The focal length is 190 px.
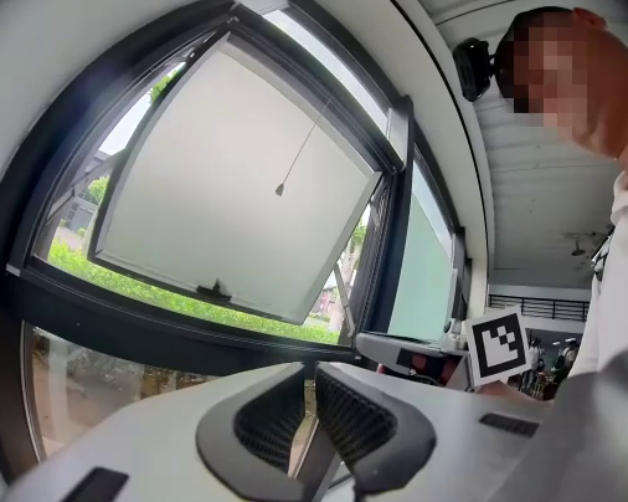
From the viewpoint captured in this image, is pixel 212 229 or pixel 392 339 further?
pixel 212 229

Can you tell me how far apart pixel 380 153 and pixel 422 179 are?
0.866 m

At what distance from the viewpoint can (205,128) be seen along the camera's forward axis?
1.515ft

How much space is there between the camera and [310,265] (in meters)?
0.778

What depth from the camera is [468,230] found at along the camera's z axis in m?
2.001

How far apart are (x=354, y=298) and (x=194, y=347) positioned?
547mm

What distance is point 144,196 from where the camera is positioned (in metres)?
0.418

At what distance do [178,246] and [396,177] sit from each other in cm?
86.9

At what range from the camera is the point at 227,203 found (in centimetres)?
55.4

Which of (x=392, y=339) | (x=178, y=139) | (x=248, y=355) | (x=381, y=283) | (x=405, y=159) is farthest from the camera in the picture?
(x=405, y=159)

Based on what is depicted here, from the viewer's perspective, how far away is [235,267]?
609 millimetres

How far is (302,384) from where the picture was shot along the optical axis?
88 mm

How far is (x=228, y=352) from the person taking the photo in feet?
0.969

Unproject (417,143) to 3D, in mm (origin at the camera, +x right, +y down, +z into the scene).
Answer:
(772, -819, 1234)

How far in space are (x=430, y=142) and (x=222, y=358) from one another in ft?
5.897

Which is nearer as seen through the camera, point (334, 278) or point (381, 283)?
point (381, 283)

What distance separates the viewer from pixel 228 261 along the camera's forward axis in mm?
593

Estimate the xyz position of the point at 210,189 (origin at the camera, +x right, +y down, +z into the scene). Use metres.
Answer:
(-0.310, -0.193, 0.516)

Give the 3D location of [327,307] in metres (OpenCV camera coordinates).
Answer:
(0.056, 0.238, 0.763)

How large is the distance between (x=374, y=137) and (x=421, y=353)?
0.745 meters

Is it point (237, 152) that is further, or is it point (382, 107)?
point (382, 107)

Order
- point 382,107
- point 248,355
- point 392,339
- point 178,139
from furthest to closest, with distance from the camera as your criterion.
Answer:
point 382,107, point 178,139, point 248,355, point 392,339

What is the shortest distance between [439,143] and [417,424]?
1.768 metres
